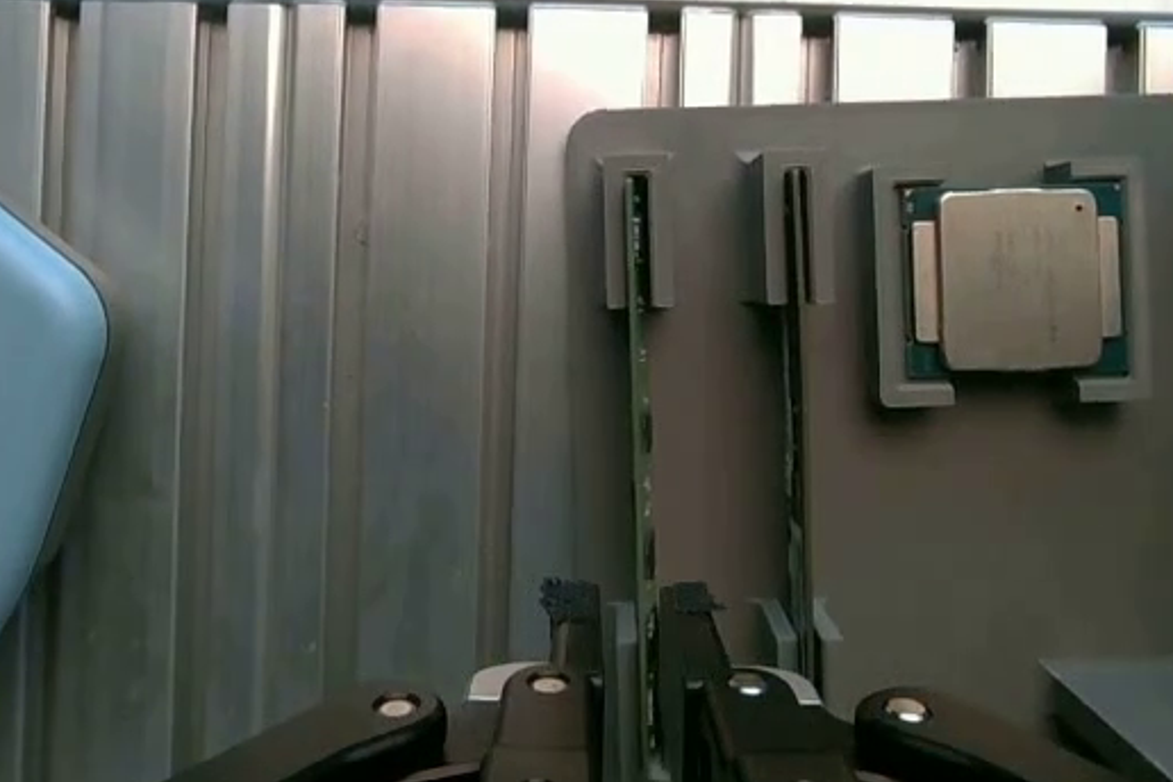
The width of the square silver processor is 38 millimetres.
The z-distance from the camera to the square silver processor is 210 millimetres.
